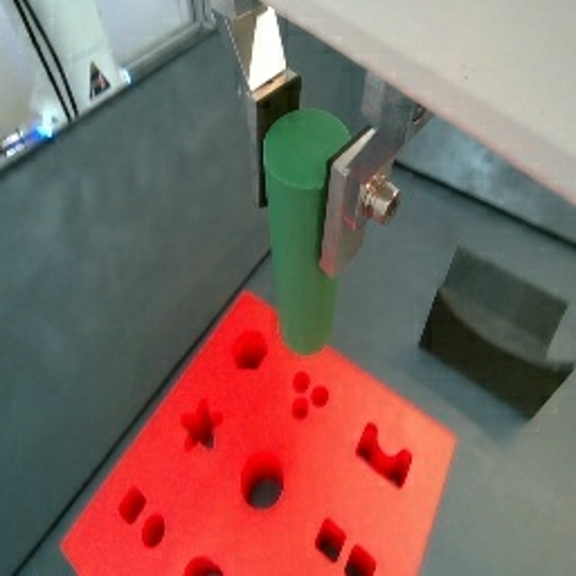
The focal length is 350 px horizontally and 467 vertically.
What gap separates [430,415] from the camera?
0.360 meters

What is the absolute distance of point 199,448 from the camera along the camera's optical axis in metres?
0.301

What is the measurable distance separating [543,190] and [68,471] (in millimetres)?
619

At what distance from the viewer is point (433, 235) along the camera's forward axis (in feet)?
1.598

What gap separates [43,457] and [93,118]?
0.824 feet

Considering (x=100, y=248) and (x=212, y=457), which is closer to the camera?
(x=212, y=457)

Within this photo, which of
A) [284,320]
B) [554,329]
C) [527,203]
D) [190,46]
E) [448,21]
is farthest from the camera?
[527,203]

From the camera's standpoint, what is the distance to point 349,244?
131mm

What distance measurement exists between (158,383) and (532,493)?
37.2cm

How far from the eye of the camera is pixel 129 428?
0.362 meters

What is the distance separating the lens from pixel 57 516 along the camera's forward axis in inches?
12.54

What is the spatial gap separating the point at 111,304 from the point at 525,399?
41.8 cm

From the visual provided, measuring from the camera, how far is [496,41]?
0.193 ft

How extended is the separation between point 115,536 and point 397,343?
30.9 centimetres

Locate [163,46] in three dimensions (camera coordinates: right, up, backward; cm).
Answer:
(-29.9, 46.6, -88.7)

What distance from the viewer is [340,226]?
0.393 ft

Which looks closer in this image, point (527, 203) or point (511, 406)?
point (511, 406)

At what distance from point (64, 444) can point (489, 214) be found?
0.565 meters

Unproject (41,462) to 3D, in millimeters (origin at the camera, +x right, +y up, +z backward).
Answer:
(-215, -116, -314)

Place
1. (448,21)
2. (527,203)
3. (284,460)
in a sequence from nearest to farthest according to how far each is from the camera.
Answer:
(448,21) < (284,460) < (527,203)

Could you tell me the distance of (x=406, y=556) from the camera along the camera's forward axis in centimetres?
25.4

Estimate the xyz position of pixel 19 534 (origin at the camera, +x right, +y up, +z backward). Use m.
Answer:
(-0.226, -0.158, -0.302)

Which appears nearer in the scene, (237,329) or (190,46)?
(237,329)
